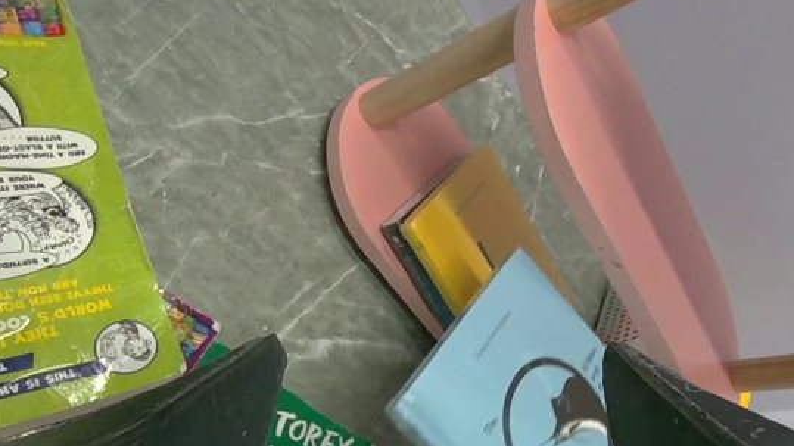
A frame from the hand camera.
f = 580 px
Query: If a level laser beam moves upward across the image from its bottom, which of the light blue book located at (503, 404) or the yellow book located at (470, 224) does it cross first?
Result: The light blue book
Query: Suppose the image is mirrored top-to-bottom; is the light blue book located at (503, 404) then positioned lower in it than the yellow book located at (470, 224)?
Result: No
